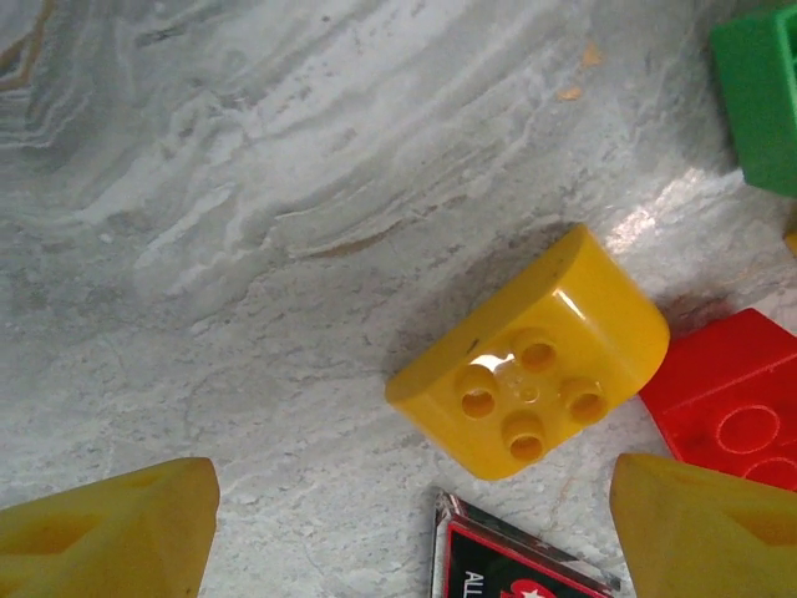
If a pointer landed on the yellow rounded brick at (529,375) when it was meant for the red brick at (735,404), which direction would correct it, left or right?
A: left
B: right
B
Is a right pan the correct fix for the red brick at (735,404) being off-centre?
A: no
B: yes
B
